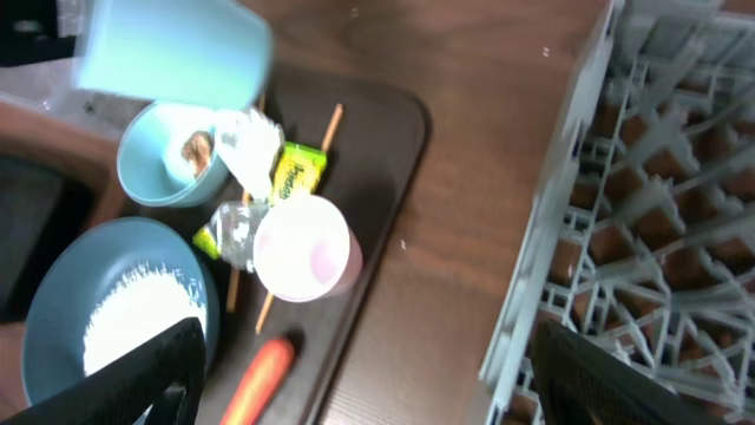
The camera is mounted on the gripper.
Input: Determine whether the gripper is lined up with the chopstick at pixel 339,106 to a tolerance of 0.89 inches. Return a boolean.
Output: False
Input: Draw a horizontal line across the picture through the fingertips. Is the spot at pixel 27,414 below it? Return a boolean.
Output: True.
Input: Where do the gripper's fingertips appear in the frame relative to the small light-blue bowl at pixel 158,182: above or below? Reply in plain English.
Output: In the frame, the gripper's fingertips are below the small light-blue bowl at pixel 158,182.
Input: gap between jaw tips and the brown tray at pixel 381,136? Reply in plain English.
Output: Roughly 12.5 inches.
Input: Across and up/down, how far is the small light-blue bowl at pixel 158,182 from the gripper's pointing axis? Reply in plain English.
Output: Shift 9.6 inches left and 3.1 inches down.
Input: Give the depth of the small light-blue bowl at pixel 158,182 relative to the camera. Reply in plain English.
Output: About 16.9 inches from the camera.
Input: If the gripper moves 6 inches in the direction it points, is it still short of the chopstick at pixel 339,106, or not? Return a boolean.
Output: True
